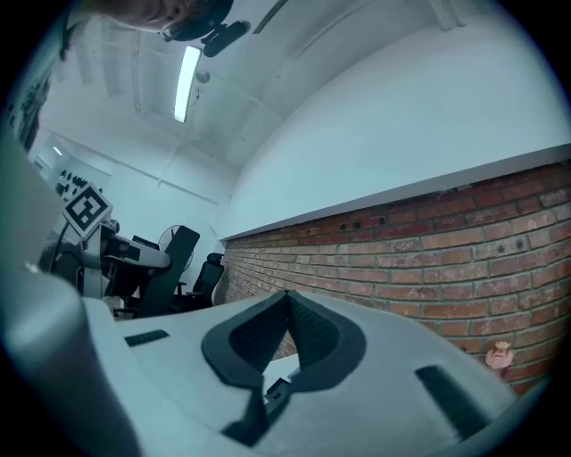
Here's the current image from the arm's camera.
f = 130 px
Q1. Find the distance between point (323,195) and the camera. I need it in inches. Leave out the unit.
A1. 25.5

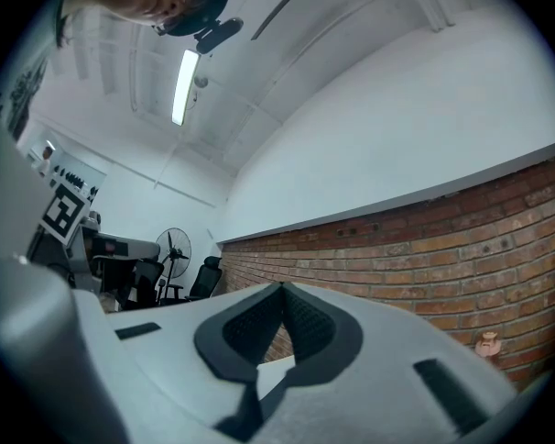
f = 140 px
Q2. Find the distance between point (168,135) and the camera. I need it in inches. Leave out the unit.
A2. 89.7

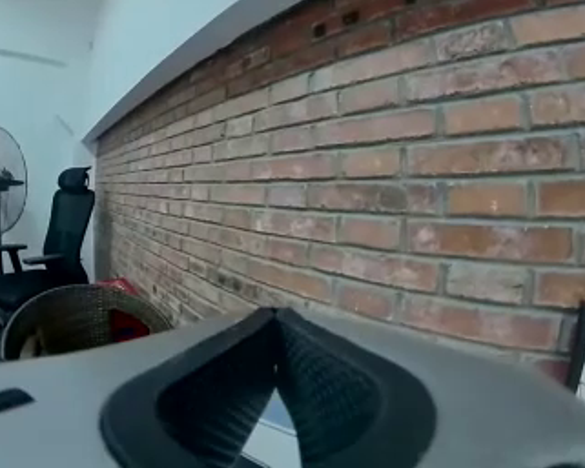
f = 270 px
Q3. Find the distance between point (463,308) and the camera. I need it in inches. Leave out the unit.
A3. 14.5

